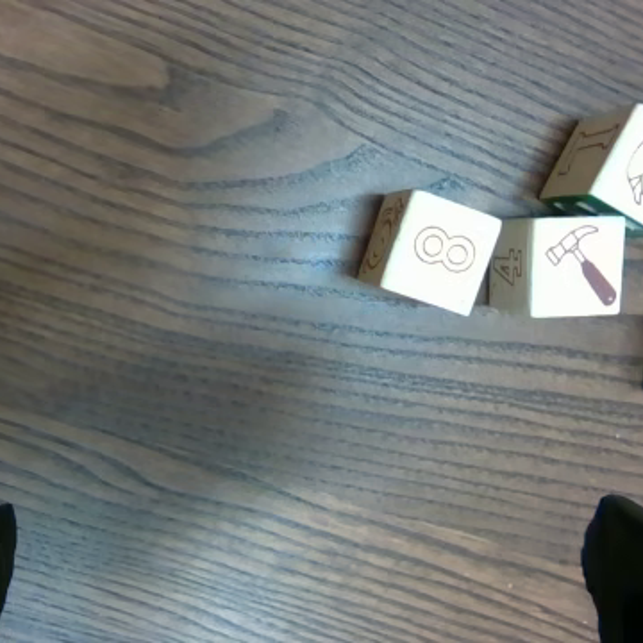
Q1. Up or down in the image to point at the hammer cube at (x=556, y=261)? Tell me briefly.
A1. Up, in its own frame.

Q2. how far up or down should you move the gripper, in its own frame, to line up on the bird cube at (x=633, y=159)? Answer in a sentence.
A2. Go 1.6in up.

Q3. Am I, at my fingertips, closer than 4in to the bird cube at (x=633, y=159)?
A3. no

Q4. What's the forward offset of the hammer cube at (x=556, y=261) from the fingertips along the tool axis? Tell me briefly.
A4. 3.7in more.

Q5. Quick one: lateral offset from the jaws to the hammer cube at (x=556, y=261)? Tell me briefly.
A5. Something like 3.3in to the right.

